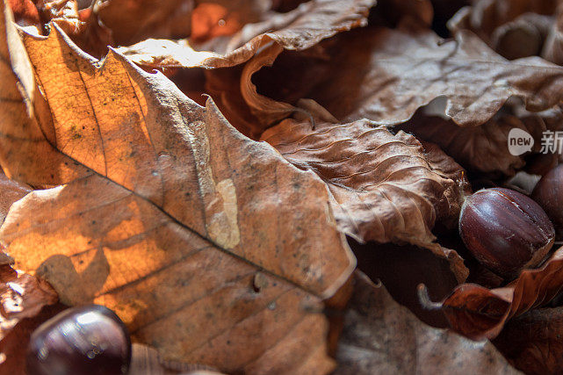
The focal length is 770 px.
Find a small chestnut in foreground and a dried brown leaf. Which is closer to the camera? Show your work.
Small chestnut in foreground: at (80, 344), depth ≈ 17.7 cm
Dried brown leaf: at (413, 77), depth ≈ 25.0 cm
Depths: 17.7 < 25.0
Closer: small chestnut in foreground
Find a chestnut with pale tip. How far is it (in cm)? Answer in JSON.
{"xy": [505, 230], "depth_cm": 21.2}
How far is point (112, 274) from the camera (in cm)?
18.9
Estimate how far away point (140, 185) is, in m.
0.20
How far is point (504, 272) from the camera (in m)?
0.21
